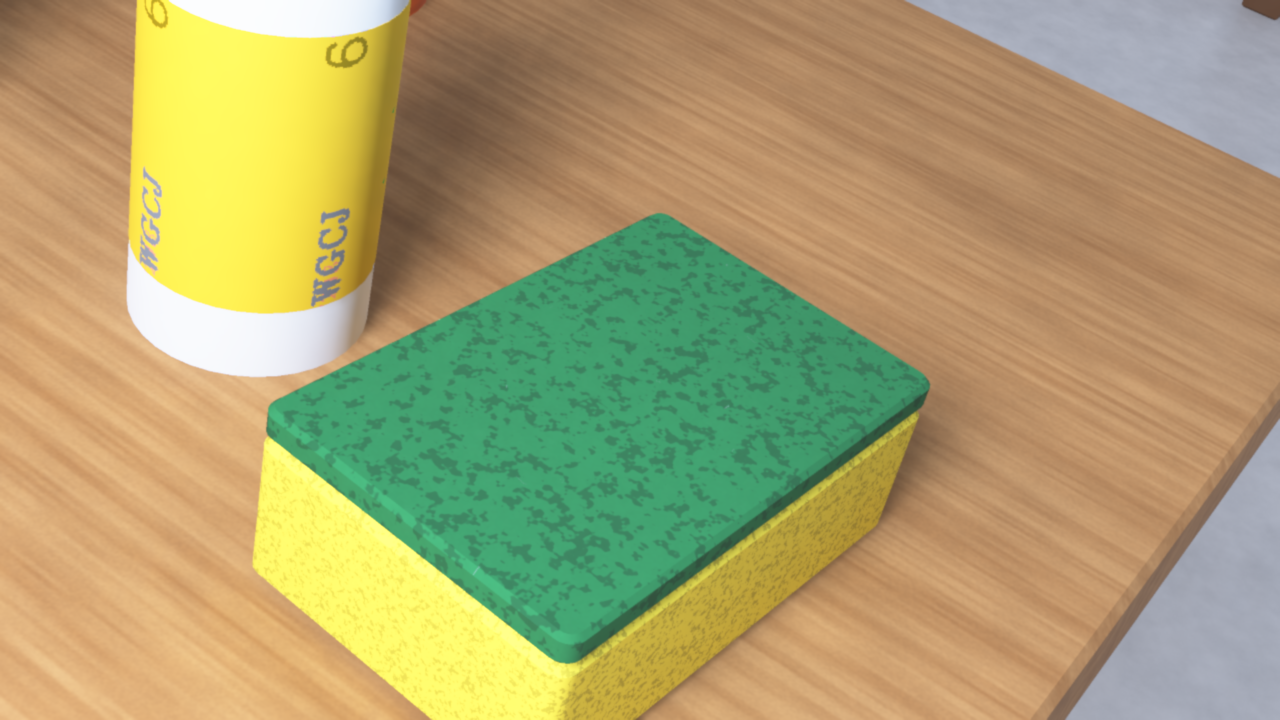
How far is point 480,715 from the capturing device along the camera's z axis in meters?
0.27

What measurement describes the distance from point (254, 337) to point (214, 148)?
41 millimetres

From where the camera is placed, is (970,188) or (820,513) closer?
(820,513)

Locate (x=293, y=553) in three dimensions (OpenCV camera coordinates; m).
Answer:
(-0.056, 0.031, 0.284)

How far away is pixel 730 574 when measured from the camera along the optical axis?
283 millimetres

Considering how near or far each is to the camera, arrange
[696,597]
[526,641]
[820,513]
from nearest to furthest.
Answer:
[526,641] → [696,597] → [820,513]

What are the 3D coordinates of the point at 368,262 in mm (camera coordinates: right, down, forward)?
(-52, -19, 339)

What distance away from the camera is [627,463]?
280mm

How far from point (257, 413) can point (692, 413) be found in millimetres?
86

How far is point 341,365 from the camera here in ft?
1.13

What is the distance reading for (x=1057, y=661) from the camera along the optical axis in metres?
0.32

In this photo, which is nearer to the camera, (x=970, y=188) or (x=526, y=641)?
(x=526, y=641)

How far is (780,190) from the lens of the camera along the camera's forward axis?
1.413 ft

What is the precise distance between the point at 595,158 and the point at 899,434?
13.8 centimetres

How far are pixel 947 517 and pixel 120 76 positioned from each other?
215 millimetres

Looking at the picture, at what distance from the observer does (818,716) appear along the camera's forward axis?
296 millimetres

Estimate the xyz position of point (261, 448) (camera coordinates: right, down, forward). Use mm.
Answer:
(-69, 16, 320)

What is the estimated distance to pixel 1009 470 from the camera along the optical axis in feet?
1.18

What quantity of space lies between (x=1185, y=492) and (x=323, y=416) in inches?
7.39

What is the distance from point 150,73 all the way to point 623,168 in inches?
5.64

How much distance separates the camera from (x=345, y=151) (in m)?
0.31

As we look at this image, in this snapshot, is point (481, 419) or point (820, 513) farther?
point (820, 513)

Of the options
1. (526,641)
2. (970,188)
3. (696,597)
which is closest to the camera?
(526,641)
